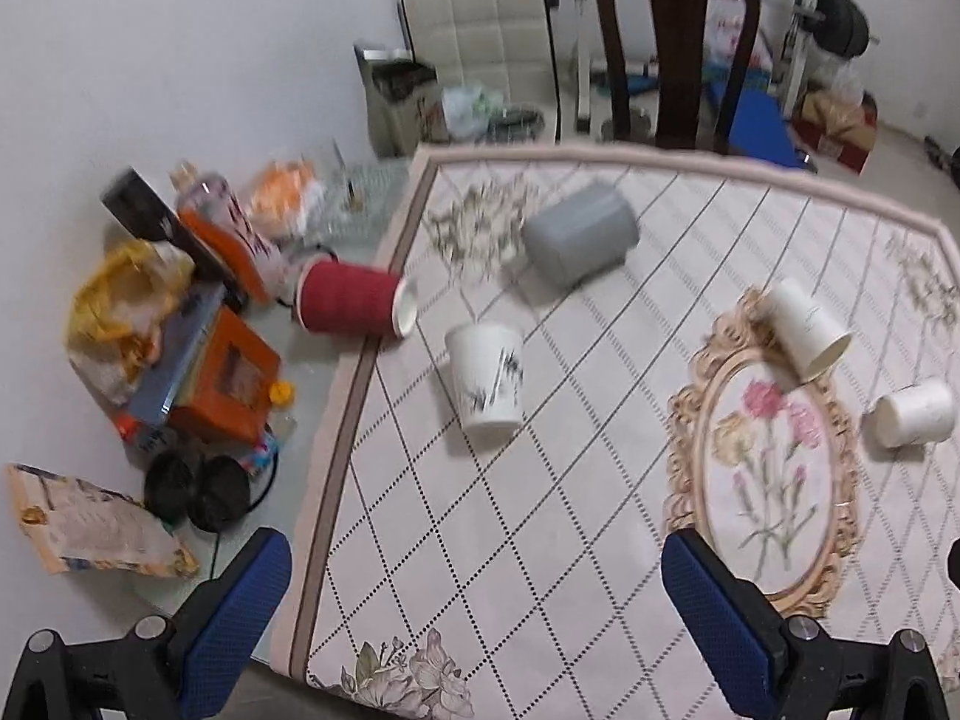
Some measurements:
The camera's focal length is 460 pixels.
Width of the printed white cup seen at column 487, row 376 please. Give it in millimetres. roughly 60 mm
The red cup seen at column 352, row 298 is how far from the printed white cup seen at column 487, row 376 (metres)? roughly 0.166 m
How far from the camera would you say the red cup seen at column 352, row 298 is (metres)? roughly 0.439 m
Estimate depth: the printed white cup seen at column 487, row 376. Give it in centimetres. roughly 38.3 cm
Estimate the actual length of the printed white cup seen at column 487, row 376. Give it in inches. roughly 3.7 in
